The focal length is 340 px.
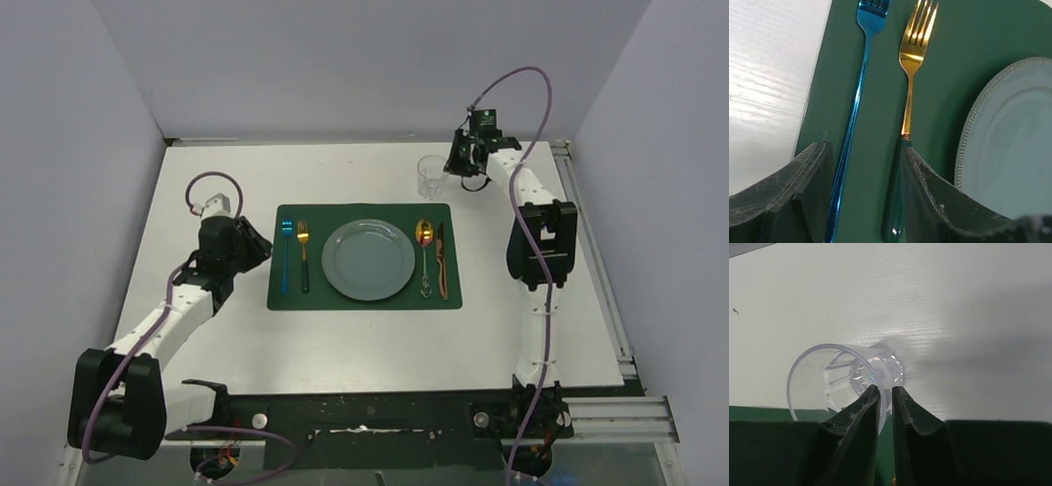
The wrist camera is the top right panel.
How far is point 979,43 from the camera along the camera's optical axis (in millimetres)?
314

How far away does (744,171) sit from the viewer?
0.21 m

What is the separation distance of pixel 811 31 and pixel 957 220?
197 millimetres

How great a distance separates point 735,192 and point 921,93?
158 mm

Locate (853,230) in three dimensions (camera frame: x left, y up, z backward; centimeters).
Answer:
(2.8, -8.1, -25.3)

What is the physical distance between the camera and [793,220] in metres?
0.08

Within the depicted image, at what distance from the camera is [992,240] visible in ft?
0.12

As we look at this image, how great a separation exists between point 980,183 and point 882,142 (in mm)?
102

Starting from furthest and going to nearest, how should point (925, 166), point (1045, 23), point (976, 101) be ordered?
point (1045, 23), point (976, 101), point (925, 166)

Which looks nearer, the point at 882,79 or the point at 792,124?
the point at 792,124

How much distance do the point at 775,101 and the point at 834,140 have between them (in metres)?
0.05

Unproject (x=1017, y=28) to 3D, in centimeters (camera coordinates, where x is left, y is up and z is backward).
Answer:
(-12.7, 9.3, -34.0)

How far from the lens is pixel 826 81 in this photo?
24.1cm

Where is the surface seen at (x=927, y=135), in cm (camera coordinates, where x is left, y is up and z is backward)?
(-3.0, -1.1, -28.6)

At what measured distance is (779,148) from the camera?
225 mm

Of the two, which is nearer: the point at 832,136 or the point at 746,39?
the point at 746,39

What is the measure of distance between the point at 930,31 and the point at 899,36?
0.090 feet

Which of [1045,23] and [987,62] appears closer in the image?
[987,62]

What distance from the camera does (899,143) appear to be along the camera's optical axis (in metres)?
0.27

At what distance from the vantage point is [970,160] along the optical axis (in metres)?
0.29

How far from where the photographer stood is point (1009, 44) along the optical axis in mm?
334

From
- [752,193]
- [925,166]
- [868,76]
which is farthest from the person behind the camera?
[868,76]

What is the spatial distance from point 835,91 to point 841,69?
17 mm
